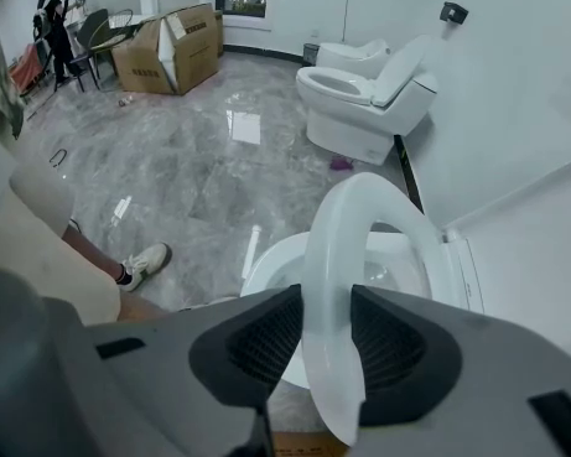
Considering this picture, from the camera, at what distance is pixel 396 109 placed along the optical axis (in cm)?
73.0

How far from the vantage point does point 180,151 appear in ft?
3.571

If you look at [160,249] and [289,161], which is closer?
[160,249]

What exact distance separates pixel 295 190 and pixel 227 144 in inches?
21.75

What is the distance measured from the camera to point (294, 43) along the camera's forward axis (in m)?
1.653

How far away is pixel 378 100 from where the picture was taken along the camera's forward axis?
76.6 cm

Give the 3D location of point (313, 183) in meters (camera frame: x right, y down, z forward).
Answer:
(0.159, -0.255, 1.048)

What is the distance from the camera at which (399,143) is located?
122.9 cm

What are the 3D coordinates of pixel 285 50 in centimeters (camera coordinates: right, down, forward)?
(-11.4, -219.4, 174.6)

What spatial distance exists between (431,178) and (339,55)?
49.42 inches

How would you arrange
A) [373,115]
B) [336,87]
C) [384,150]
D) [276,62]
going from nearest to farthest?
[373,115]
[336,87]
[384,150]
[276,62]

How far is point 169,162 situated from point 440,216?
1.577 m

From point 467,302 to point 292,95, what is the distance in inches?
72.31

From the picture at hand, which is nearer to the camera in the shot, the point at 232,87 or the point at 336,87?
the point at 336,87

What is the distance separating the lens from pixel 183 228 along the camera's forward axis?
902mm

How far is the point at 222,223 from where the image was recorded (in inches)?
36.31

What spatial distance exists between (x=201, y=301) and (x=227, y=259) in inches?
8.23

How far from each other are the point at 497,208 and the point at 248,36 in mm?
2914

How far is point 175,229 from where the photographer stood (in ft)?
2.942

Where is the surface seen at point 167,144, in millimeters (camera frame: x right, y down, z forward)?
(-799, -516, 1107)

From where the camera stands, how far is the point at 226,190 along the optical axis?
998 millimetres

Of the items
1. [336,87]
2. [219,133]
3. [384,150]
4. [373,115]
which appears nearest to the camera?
[373,115]

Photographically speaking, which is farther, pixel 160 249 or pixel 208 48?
pixel 208 48
